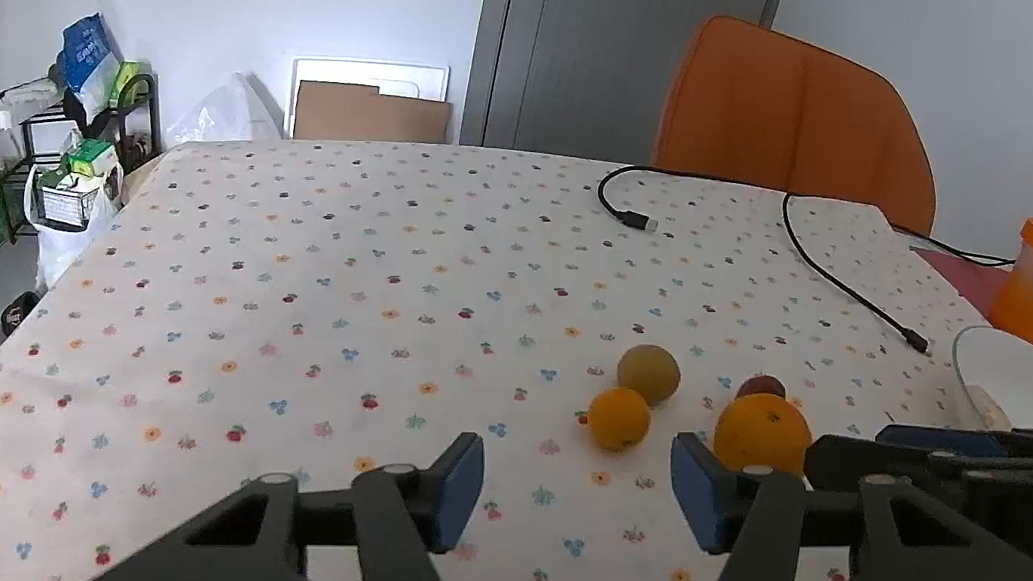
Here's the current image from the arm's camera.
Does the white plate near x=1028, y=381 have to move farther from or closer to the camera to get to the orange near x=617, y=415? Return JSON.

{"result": "closer"}

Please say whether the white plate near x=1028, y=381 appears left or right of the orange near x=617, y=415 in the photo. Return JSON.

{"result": "right"}

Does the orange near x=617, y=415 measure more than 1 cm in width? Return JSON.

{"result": true}

